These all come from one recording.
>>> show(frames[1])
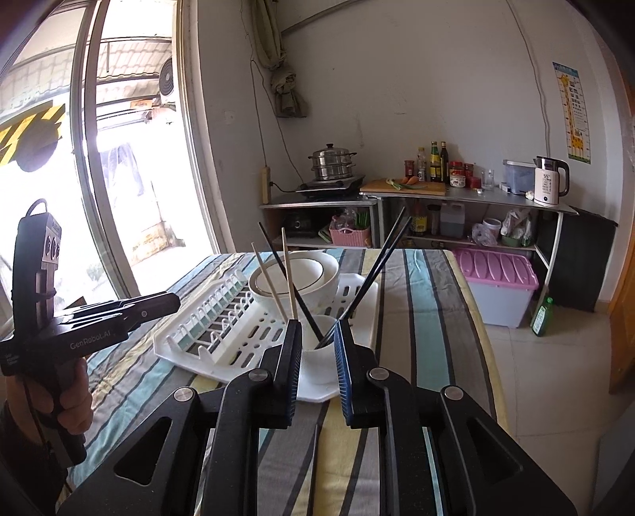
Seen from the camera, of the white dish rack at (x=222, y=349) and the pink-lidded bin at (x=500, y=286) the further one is the pink-lidded bin.
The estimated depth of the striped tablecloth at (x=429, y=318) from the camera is 364mm.
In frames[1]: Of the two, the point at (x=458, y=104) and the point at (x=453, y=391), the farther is the point at (x=458, y=104).
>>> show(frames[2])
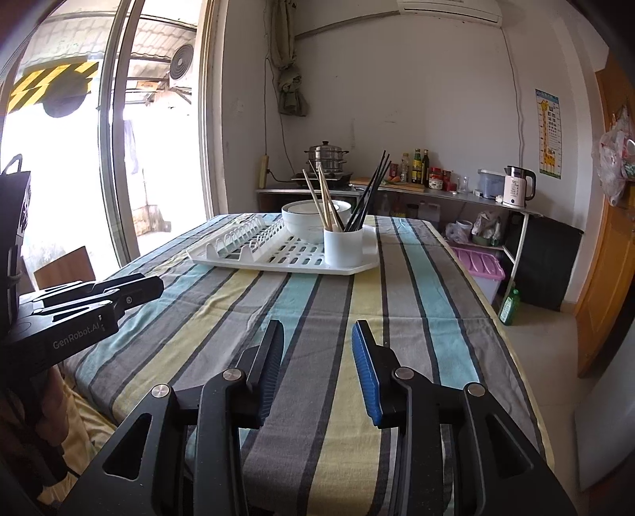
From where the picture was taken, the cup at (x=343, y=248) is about 394mm away.
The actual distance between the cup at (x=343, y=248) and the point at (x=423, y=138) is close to 1541mm.
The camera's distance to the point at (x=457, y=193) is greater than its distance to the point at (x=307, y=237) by 800mm.
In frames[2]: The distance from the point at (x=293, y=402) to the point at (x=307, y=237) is 368mm.
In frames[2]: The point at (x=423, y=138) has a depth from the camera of 1438mm.
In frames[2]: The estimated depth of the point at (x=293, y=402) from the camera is 190mm.
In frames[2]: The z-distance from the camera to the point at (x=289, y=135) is 1802mm.
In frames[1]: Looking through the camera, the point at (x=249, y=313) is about 434mm away.
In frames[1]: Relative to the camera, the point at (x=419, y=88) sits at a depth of 1123mm.
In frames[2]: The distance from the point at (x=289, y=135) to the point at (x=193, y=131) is 837mm.
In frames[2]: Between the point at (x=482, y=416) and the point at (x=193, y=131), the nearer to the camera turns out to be the point at (x=482, y=416).
